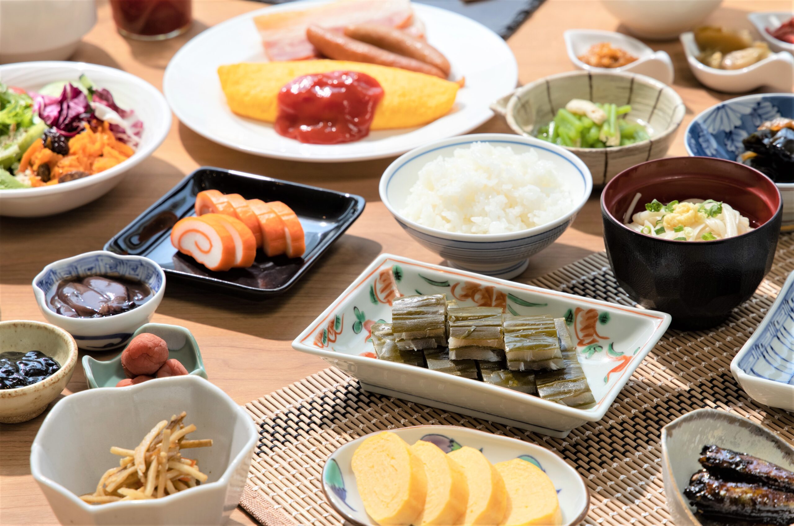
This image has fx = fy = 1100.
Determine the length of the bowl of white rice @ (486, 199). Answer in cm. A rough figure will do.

The overall length of the bowl of white rice @ (486, 199) works out to 12 centimetres.

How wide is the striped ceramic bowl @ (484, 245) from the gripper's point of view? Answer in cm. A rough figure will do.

The breadth of the striped ceramic bowl @ (484, 245) is about 11 centimetres.

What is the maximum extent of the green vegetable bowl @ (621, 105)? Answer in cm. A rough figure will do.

Judging from the image, the green vegetable bowl @ (621, 105) is about 13 centimetres long.

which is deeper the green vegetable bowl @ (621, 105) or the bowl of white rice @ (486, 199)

Comparing how far the green vegetable bowl @ (621, 105) and the bowl of white rice @ (486, 199) are from the camera, the farther is the green vegetable bowl.

